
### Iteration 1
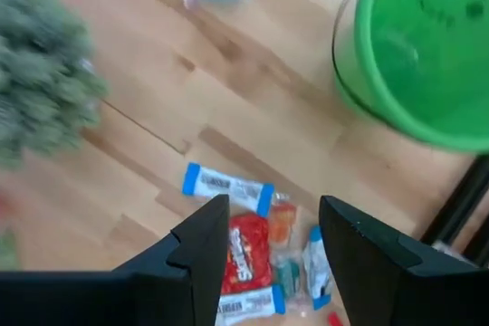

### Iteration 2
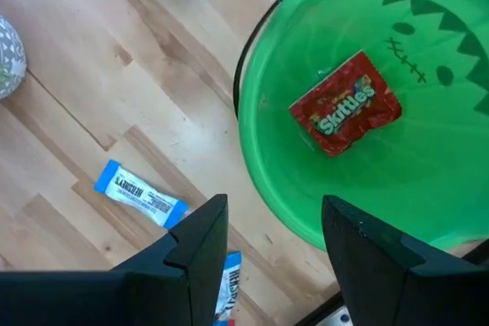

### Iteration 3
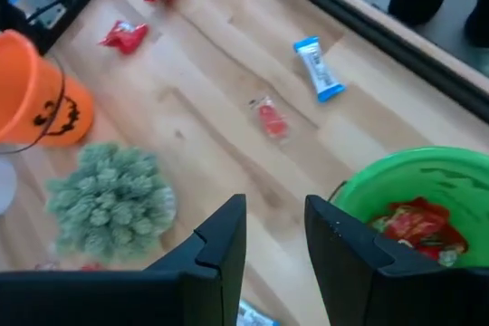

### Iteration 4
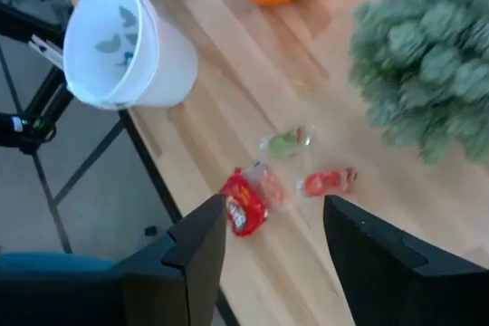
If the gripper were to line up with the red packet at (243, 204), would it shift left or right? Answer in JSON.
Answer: {"value": "left"}
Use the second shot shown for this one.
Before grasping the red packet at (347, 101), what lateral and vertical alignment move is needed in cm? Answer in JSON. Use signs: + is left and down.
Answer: {"left_cm": -7.4, "down_cm": -1.2}
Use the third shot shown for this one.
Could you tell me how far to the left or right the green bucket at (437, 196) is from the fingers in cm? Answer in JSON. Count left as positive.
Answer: {"left_cm": -17.5}
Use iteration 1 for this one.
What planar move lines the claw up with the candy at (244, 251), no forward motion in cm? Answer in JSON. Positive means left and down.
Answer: {"left_cm": 2.3, "down_cm": 15.0}
